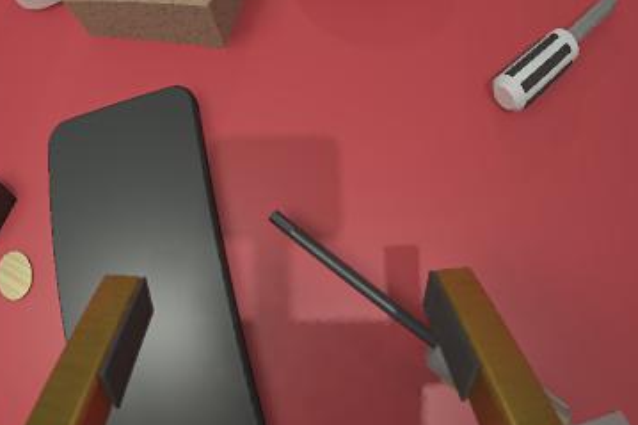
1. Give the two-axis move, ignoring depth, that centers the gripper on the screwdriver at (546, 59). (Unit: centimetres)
11.6 cm to the right / 5.9 cm up
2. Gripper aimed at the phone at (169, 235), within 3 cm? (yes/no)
no
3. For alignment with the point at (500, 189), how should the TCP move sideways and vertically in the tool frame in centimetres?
9.0 cm to the right / 0.4 cm up
